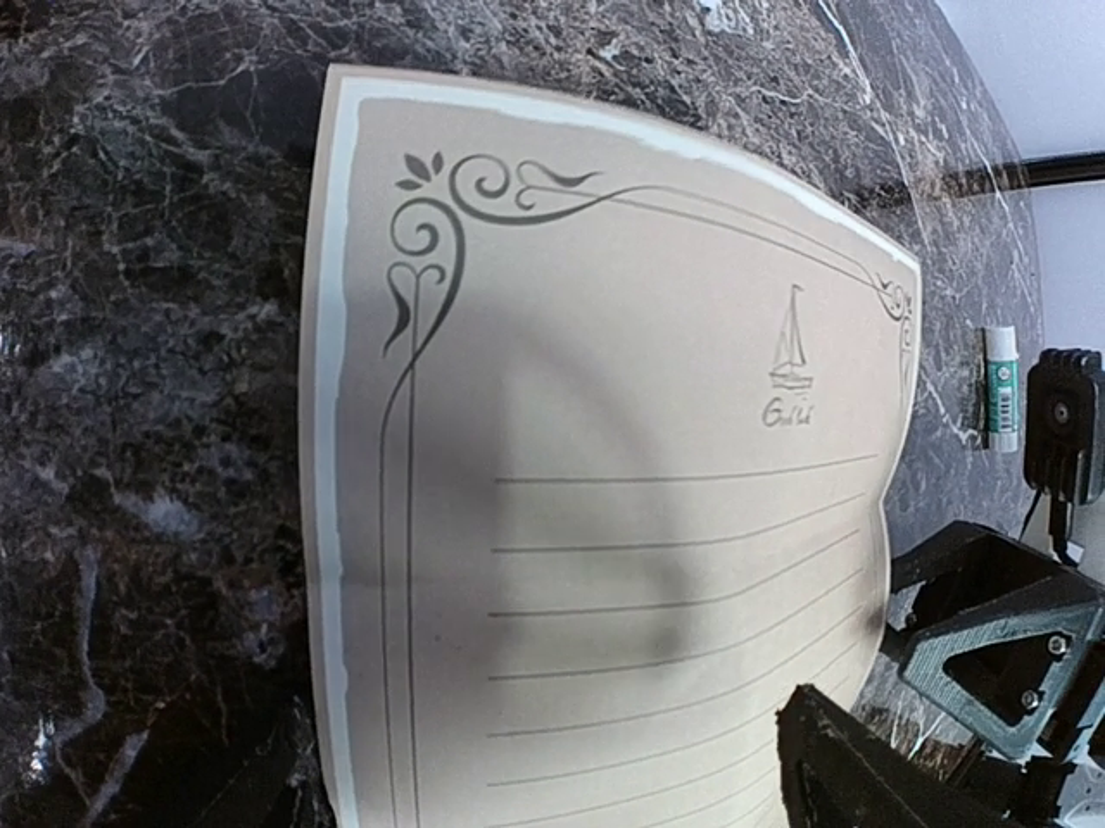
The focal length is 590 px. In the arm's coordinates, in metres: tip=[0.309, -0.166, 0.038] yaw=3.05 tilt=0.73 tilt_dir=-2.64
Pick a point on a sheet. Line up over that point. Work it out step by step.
Sheet: at (608, 371)
Spot straight below the gripper: (502, 696)
Error right in the image ≈ 0.021 m
Error up in the image ≈ 0.061 m
Image right, in the arm's axes = (cos(yaw), sin(yaw)) = (cos(3.05), sin(3.05)) = (-0.996, 0.091)
Image up, in the arm's axes = (-sin(yaw), cos(yaw)) = (-0.091, -0.996)
Move = error right × image right + error up × image up = 0.021 × (-0.996, 0.091) + 0.061 × (-0.091, -0.996) = (-0.026, -0.059) m
Target = tip + move = (0.309, -0.166) + (-0.026, -0.059) = (0.283, -0.225) m
Distance to move = √((-0.026)² + (-0.059)²) = 0.064 m
Lined up already (within 0.02 m)? 0.064 ≥ 0.02, so no
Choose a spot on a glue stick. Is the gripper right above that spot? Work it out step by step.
Glue stick: at (1003, 401)
Spot straight below the gripper: (502, 696)
Error right in the image ≈ 0.398 m
Error up in the image ≈ 0.051 m
Image right, in the arm's axes = (cos(yaw), sin(yaw)) = (cos(3.05), sin(3.05)) = (-0.996, 0.091)
Image up, in the arm's axes = (-sin(yaw), cos(yaw)) = (-0.091, -0.996)
Move = error right × image right + error up × image up = 0.398 × (-0.996, 0.091) + 0.051 × (-0.091, -0.996) = (-0.401, -0.015) m
Target = tip + move = (0.309, -0.166) + (-0.401, -0.015) = (-0.092, -0.181) m
Distance to move = √((-0.401)² + (-0.015)²) = 0.401 m
Lined up (within 0.02 m)? 0.401 ≥ 0.02, so no
